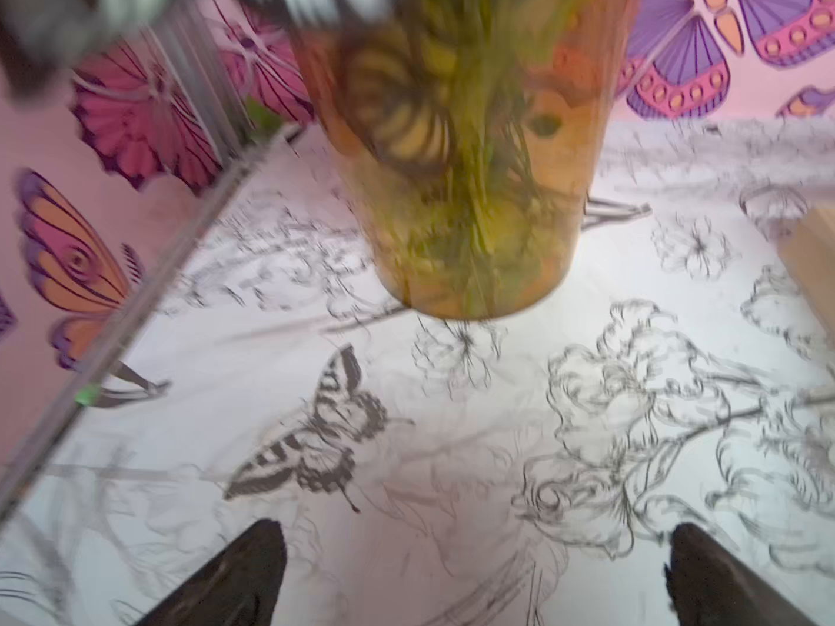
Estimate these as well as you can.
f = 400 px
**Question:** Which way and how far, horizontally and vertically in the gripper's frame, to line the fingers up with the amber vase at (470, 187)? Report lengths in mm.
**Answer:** 3 millimeters left, then 58 millimeters up

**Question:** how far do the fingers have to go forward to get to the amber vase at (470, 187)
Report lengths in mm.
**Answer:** 121 millimeters

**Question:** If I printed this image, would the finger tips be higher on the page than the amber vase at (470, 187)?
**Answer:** nope

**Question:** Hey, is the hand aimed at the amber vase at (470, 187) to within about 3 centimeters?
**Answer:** nope

